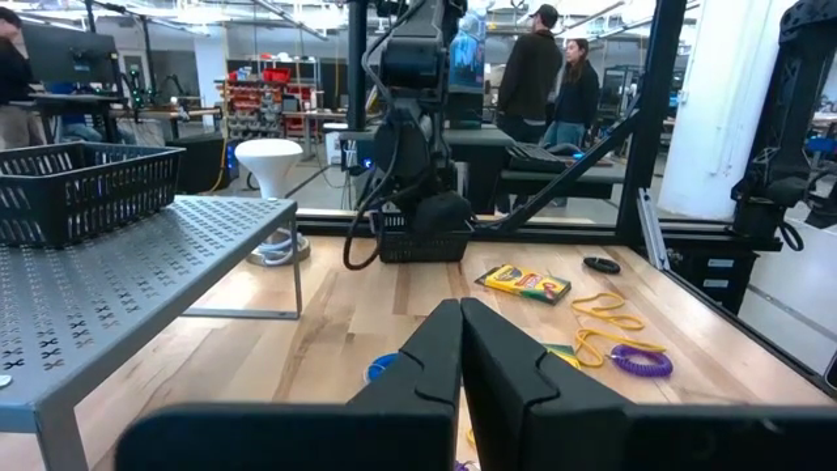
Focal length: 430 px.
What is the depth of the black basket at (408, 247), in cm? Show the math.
Physical span: about 13.6 cm
Edge pixels: (381, 238), (468, 238)
Span in the image = 468 - 381 = 87 px
Distance from the camera = focal length * physical span / span in the image = 430 * 13.6 / 87 = 67.2 cm
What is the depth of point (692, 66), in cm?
302.9
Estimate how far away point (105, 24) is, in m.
3.713
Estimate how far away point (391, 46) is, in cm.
47.1
